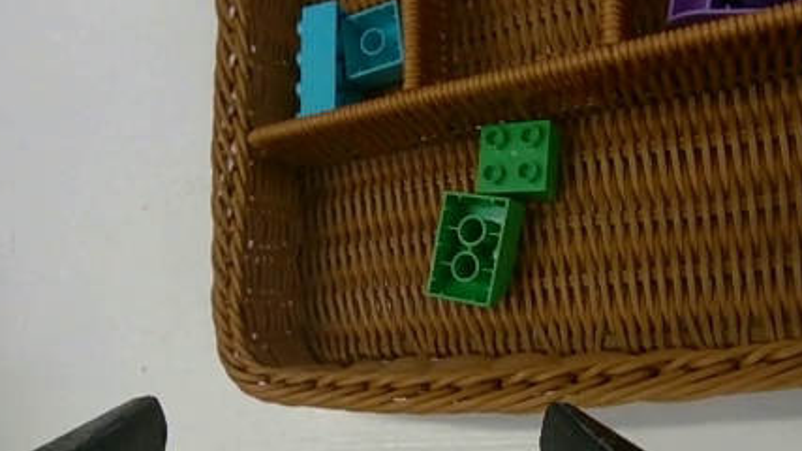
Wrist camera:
Measure the width of the green lego at (479, 226) from the image. It's about 0.04m across.
Distance between the teal-blue lego at (370, 31) and the green lego at (479, 226) please Roughly 0.12m.
